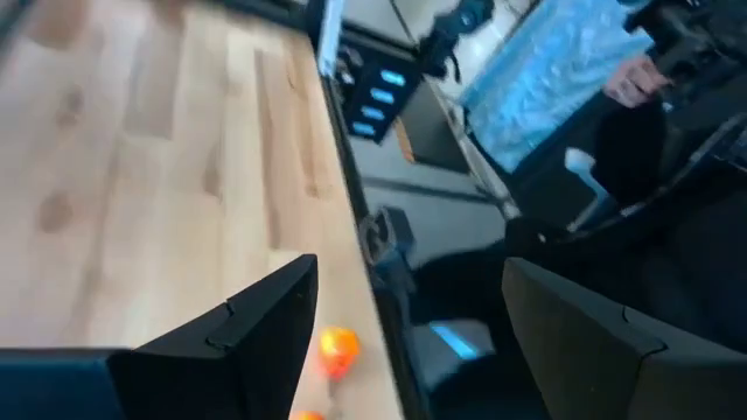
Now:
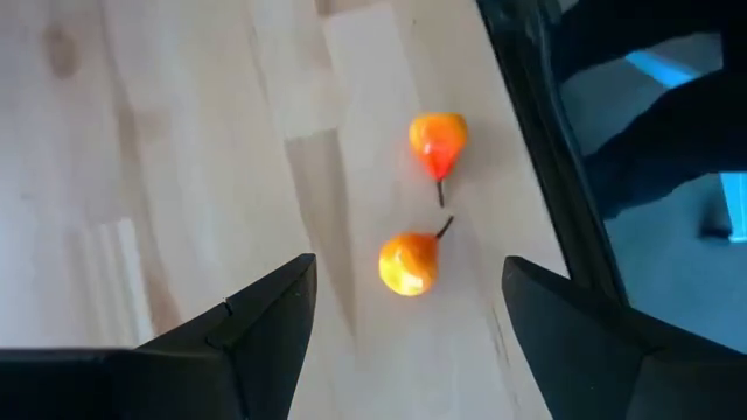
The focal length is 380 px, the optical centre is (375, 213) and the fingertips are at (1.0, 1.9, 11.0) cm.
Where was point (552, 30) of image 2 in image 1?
[410, 296]
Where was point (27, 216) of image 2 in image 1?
out of view
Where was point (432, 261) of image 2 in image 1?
out of view
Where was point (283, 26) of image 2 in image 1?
[243, 246]
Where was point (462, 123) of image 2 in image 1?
[356, 338]
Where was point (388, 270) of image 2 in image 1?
out of view
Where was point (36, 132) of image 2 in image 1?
out of view
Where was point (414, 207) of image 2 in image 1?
[313, 395]
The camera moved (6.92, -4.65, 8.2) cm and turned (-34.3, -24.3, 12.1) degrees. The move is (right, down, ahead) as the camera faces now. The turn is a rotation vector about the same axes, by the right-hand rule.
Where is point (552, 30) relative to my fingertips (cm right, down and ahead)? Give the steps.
In image 1: (410, 296)
Lens distortion: small
Corrected for the turn = (410, 296) rotated by (34.3, 24.3, -12.1) degrees = (597, 19)
Disparity in x = 597 - 552 = 45 px
Pixels from centre = 597 - 375 = 222 px
Depth = (focal length × move right - pixels from centre × move ahead) / disparity = (380 × 6.92 - 222 × 8.2) / 45 = (2629.6 - 1820.4) / 45 = 809.2 / 45 = 18.0 cm
Right of the camera ≈ 8.5 cm
Down from the camera ≈ -8.8 cm
From the fingertips = (right, down, depth) - fingertips = (8.5, -8.8, 18.0) - (1.0, 1.9, 11.0) = (7.5, -10.7, 7.0) cm
Between the fingers? no
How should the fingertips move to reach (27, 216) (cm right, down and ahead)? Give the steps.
In image 1: out of view, so can't triangulate
Estimated depth ≈ 21.3 cm
Right of the camera ≈ -19.8 cm
Down from the camera ≈ 0.2 cm
From the fingertips = (right, down, depth) - fingertips = (-19.8, 0.2, 21.3) - (1.0, 1.9, 11.0) = (-20.8, -1.7, 10.3) cm
Between the fingers? no
